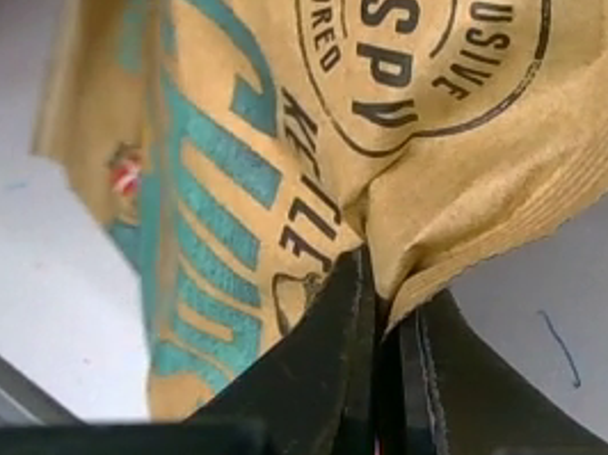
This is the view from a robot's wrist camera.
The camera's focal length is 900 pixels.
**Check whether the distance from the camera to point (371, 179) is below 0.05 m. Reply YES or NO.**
NO

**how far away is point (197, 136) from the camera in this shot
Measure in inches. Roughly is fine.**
7 in, roughly.

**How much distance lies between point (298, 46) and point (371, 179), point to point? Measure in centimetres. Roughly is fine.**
Best guess: 2 cm.

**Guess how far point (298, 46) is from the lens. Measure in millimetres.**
128 mm, roughly.

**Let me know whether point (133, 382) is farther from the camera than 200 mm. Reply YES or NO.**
YES

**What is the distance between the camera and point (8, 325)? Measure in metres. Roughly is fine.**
It's about 0.43 m away.

